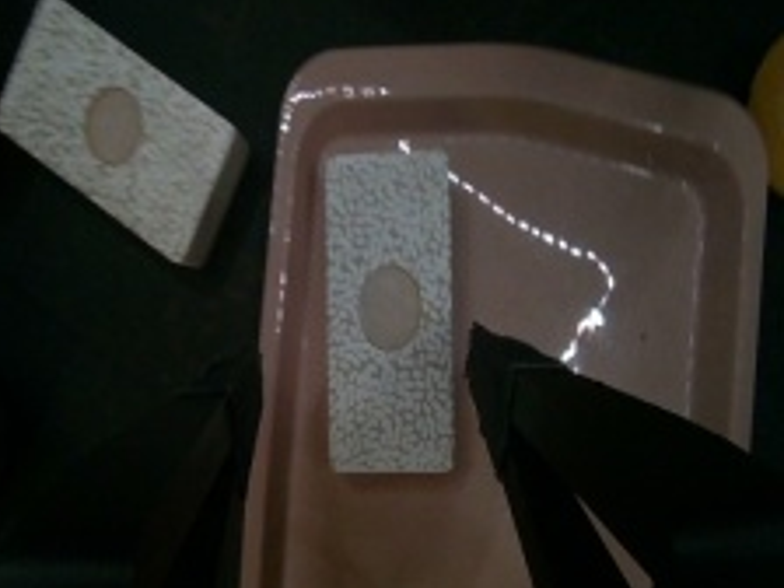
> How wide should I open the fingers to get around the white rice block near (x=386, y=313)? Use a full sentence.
Edge to edge, the white rice block near (x=386, y=313) spans 3.4 centimetres.
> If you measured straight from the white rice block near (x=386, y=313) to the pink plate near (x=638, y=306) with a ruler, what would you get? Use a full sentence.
The pink plate near (x=638, y=306) lies at a distance from the white rice block near (x=386, y=313) of about 8.1 centimetres.
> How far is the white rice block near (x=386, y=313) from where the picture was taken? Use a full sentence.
The estimated depth of the white rice block near (x=386, y=313) from the camera is 15.9 centimetres.
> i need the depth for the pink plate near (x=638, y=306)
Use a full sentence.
The pink plate near (x=638, y=306) lies at roughly 17.1 centimetres from the camera.
